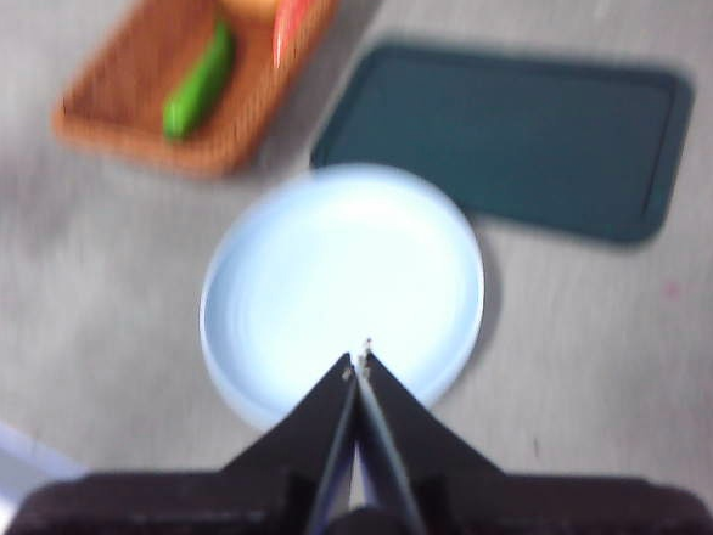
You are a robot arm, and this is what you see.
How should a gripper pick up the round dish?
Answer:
Grip it gently by the rim and keep it level
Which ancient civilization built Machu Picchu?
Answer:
The Inca
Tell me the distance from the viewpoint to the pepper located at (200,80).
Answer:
Approximately 481 mm.
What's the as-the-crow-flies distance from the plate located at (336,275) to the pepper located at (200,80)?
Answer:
Approximately 221 mm.
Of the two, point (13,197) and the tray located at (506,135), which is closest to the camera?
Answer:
The tray located at (506,135).
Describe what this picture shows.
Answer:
A gripper reaches over a gray surface holding a round pale blue plate, a dark tray and a brown basket with a green and a red pepper-like item in it.
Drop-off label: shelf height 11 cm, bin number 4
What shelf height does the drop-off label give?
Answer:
11 cm
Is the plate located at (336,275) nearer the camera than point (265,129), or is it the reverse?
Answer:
The plate located at (336,275).
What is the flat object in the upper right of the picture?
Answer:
A dark rectangular tray
